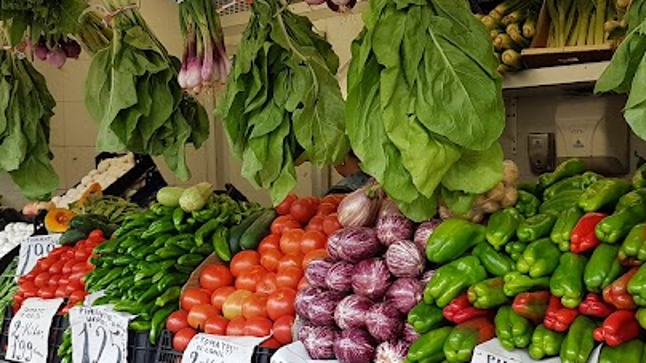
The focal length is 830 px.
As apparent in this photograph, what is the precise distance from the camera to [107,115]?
8.04ft

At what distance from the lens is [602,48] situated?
357 cm

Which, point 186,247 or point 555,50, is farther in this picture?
point 555,50

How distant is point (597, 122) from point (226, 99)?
2.79 metres

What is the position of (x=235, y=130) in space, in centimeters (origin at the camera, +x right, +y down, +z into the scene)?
(-22, -13, 213)

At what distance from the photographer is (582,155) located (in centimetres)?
442

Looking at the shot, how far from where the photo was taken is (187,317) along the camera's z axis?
7.90 feet

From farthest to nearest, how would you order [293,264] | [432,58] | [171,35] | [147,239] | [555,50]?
[171,35] → [555,50] → [147,239] → [293,264] → [432,58]

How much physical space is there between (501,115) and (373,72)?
286 mm

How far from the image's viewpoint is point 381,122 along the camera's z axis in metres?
1.71

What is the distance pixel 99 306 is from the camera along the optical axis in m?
2.67

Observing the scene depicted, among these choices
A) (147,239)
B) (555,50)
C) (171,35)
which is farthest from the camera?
(171,35)

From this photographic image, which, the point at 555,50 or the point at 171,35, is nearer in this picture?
the point at 555,50

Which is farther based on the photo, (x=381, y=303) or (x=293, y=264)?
(x=293, y=264)

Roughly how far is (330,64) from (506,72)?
1.88m

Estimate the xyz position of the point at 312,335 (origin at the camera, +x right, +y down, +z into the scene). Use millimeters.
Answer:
(-24, 369, 2004)

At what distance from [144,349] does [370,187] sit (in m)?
0.82

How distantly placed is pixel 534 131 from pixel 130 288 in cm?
296

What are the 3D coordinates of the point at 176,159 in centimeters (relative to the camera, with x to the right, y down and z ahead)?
(-45, -7, 256)

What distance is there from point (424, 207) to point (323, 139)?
40 cm

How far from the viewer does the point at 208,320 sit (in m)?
2.33

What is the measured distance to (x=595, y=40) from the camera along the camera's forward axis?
3.68m

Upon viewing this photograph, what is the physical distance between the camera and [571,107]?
4.45 m
